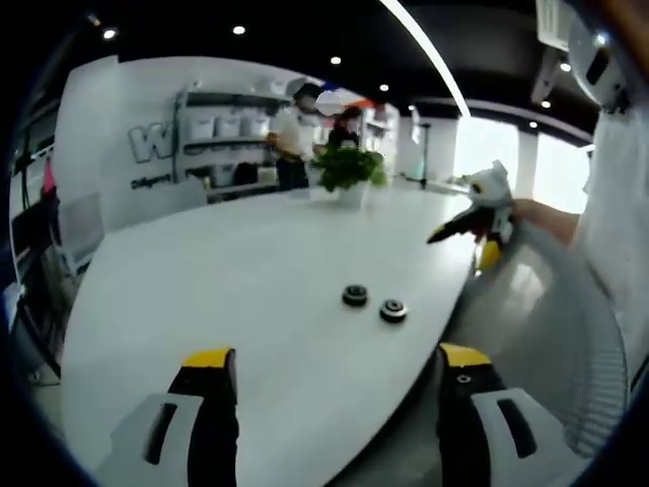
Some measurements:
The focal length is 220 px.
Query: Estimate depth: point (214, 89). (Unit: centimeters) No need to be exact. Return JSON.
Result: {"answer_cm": 150}
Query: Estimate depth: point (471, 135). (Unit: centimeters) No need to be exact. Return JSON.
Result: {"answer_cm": 389}
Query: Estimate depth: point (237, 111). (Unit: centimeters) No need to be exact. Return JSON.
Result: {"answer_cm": 220}
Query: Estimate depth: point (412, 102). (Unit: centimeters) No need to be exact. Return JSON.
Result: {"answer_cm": 423}
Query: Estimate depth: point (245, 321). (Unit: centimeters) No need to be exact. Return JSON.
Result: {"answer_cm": 29}
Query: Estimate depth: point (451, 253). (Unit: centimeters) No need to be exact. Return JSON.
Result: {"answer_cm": 55}
